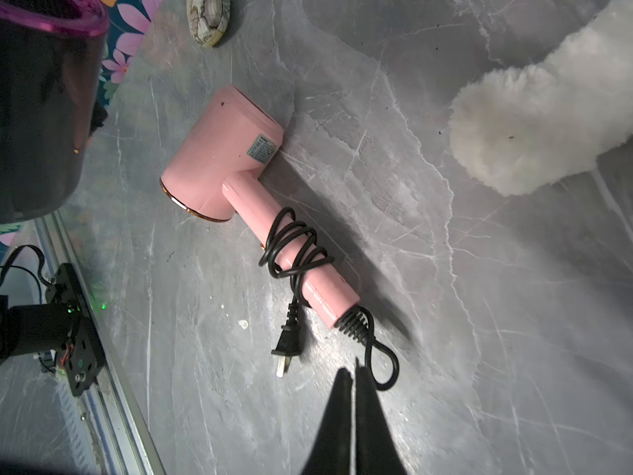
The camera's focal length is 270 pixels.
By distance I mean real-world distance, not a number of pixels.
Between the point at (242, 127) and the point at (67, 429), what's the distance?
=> 49.4 cm.
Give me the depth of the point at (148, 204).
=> 41.7 cm.
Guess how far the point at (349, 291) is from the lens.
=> 21.1 cm.
